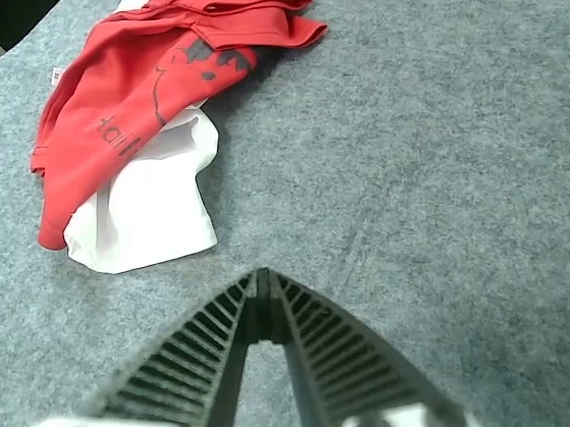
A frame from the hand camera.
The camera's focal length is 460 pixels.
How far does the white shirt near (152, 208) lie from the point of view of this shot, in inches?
Around 11.8 in.

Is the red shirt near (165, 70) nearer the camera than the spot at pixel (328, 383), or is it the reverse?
The spot at pixel (328, 383).

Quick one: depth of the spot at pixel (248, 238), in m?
Around 0.303 m.

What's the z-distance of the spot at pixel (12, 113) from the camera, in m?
Around 0.400 m.

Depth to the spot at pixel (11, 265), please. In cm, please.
Around 32.7 cm.

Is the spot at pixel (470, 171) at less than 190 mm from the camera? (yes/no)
No.

